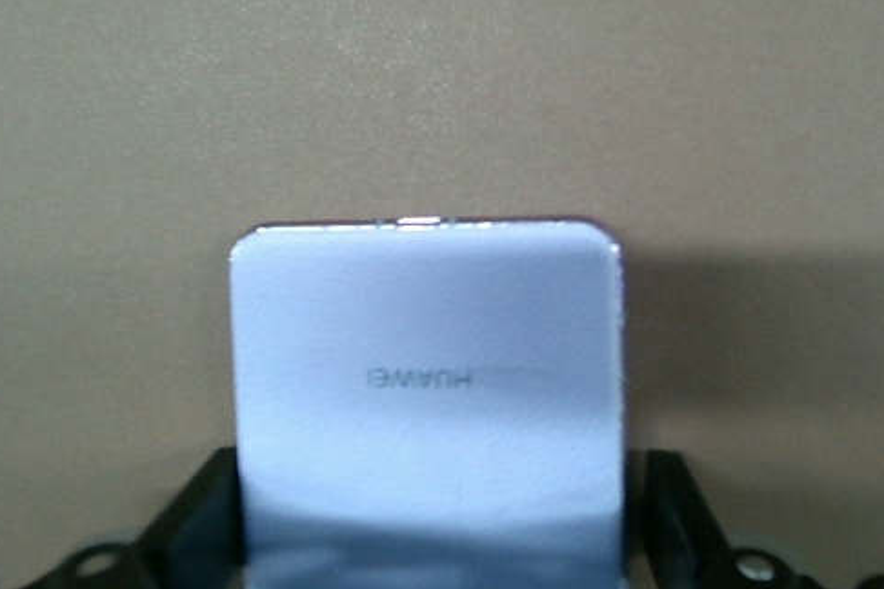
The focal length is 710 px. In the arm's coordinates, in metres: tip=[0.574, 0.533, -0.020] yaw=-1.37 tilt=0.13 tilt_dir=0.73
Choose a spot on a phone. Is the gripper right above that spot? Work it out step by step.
Phone: pixel (428, 415)
Where the gripper would land: (456, 473)
Gap right in the image ≈ -0.001 m
Gap up in the image ≈ 0.023 m
Image right, in the arm's axes = (cos(yaw), sin(yaw)) = (cos(-1.37), sin(-1.37)) = (0.199, -0.980)
Image up, in the arm's axes = (-sin(yaw), cos(yaw)) = (0.980, 0.199)
Move = gap right × image right + gap up × image up = -0.001 × (0.199, -0.980) + 0.023 × (0.980, 0.199) = (0.022, 0.006) m
Goal = tip + move = (0.574, 0.533) + (0.022, 0.006) = (0.596, 0.539) m
Length of the move = √(0.022² + 0.006²) = 0.023 m
Lined up (within 0.02 m)? 0.023 ≥ 0.02, so no
